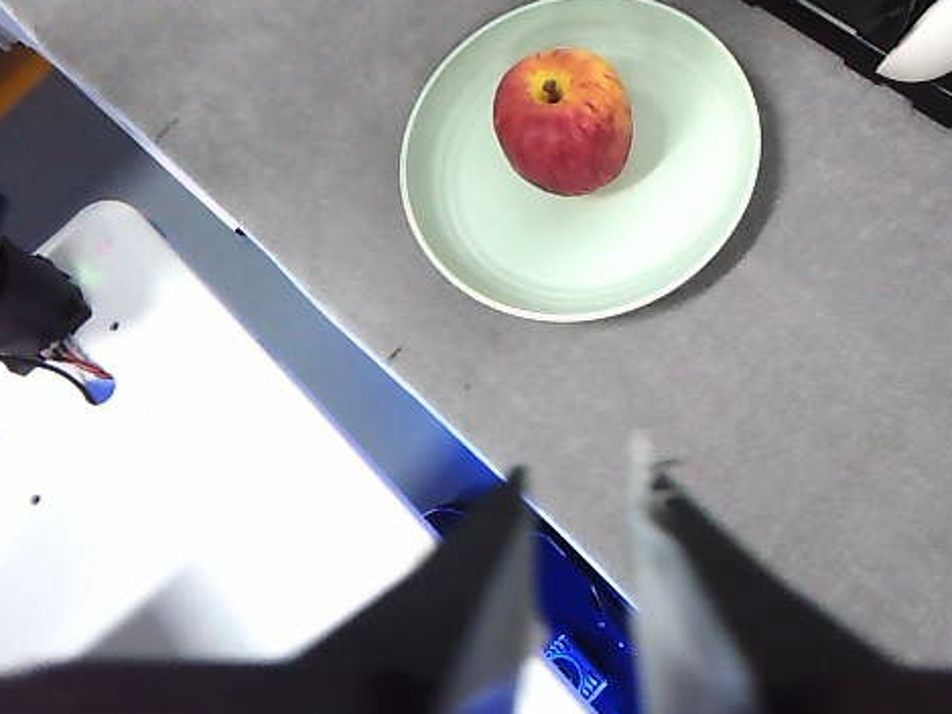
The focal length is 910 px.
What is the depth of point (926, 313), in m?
0.461
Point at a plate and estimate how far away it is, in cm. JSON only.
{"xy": [674, 157], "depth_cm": 50.2}
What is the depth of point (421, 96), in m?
0.516
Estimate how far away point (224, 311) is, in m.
0.528
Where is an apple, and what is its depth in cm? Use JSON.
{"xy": [563, 120], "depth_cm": 45.1}
